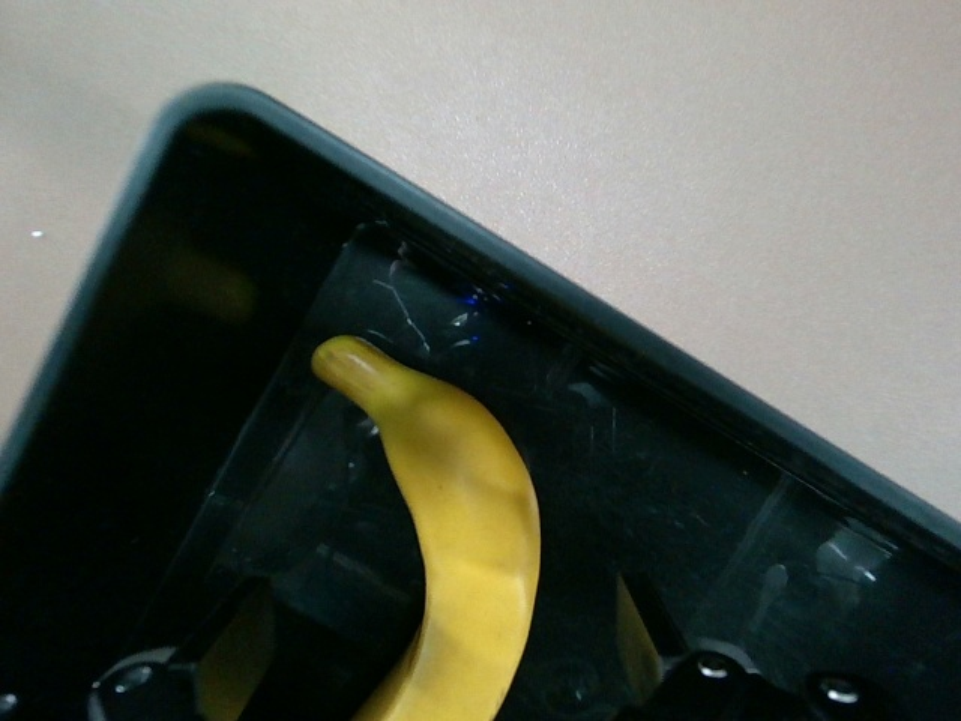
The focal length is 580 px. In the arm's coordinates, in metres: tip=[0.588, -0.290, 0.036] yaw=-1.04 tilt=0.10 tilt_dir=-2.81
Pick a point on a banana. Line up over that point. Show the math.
Banana: at (458, 469)
Where the gripper would land: (450, 574)
Error right in the image ≈ 0.003 m
Error up in the image ≈ 0.031 m
Image right, in the arm's axes = (cos(yaw), sin(yaw)) = (cos(-1.04), sin(-1.04)) = (0.506, -0.862)
Image up, in the arm's axes = (-sin(yaw), cos(yaw)) = (0.862, 0.506)
Move = error right × image right + error up × image up = 0.003 × (0.506, -0.862) + 0.031 × (0.862, 0.506) = (0.028, 0.013) m
New position = tip + move = (0.588, -0.290) + (0.028, 0.013) = (0.616, -0.277) m
Length of the move = √(0.028² + 0.013²) = 0.031 m
Lined up already (within 0.02 m)? 0.031 ≥ 0.02, so no
